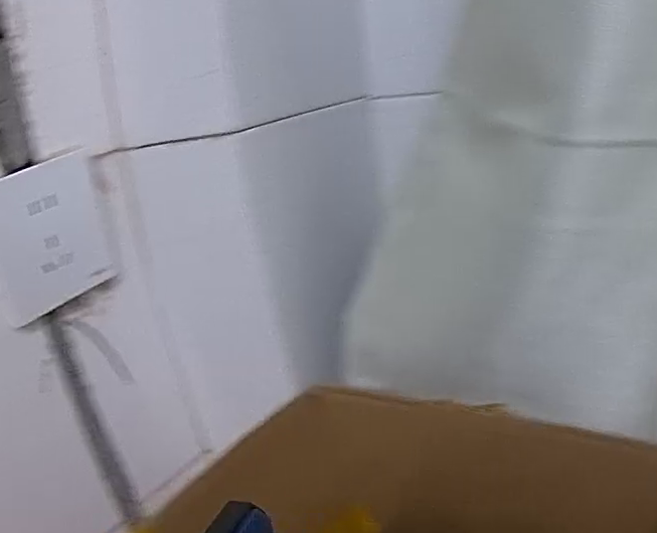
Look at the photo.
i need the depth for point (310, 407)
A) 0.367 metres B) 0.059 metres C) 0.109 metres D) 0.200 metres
A)
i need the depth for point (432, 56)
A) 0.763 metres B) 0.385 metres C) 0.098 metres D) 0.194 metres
B)
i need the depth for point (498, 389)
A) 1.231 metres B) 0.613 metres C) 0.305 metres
C)
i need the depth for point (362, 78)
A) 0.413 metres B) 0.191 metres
A)
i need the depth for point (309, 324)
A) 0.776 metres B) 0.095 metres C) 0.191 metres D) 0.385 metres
D)
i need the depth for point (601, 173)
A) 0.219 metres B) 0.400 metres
A)
